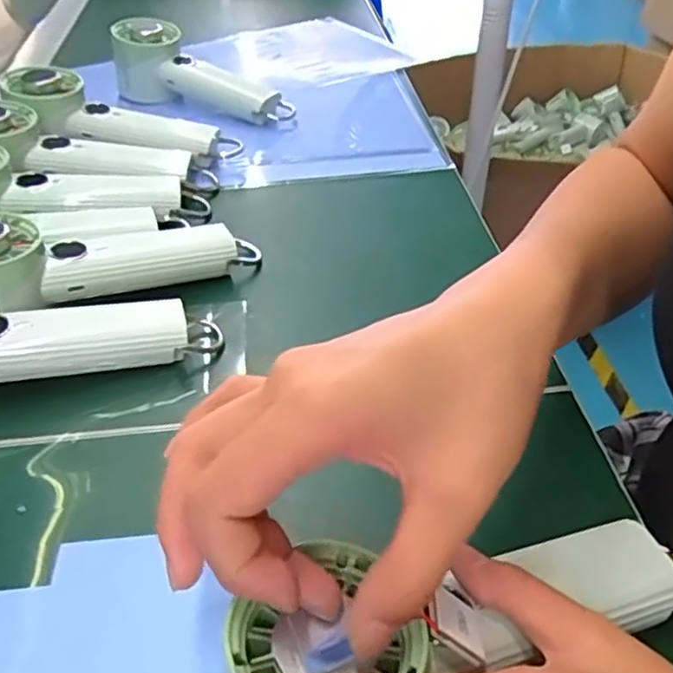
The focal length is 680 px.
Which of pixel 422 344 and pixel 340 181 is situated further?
pixel 340 181

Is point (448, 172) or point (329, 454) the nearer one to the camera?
point (329, 454)

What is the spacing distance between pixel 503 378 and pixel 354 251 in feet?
1.109

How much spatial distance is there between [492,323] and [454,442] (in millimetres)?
45

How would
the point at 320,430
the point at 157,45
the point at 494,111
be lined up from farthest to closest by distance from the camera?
the point at 494,111, the point at 157,45, the point at 320,430

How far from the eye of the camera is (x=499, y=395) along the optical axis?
0.669 feet

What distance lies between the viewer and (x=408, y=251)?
1.753 ft

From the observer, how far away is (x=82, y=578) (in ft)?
0.976

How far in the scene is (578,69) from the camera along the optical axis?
1.682 metres

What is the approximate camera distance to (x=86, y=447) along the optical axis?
0.356 m

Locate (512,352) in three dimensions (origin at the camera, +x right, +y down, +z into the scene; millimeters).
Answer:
(56, 5, 212)

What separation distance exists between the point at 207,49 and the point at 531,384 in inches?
30.79

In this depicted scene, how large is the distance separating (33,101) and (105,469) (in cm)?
32.9

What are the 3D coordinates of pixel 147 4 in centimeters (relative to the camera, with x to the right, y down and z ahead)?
(-26.5, -46.9, 96.3)

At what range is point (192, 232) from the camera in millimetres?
452

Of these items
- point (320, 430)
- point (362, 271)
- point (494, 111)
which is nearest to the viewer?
point (320, 430)

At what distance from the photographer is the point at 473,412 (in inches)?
7.85

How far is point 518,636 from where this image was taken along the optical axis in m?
0.237

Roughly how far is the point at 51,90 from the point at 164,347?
29.4 centimetres

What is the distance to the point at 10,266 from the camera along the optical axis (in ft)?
1.220

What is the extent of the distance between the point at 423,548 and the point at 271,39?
0.821 meters

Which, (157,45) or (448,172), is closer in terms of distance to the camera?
(448,172)

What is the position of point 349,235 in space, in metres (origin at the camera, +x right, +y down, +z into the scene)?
(0.011, -0.080, 0.539)
